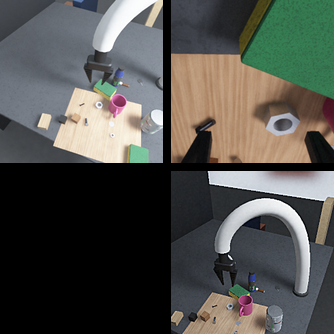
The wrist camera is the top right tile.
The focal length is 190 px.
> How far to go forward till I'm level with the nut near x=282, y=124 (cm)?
7.5 cm
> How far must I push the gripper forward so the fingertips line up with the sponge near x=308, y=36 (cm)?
4.9 cm
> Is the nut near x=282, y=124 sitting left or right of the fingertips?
right
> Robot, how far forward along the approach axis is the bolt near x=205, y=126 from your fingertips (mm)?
74 mm
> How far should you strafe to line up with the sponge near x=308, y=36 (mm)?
34 mm to the right
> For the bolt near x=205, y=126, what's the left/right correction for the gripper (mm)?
48 mm to the left
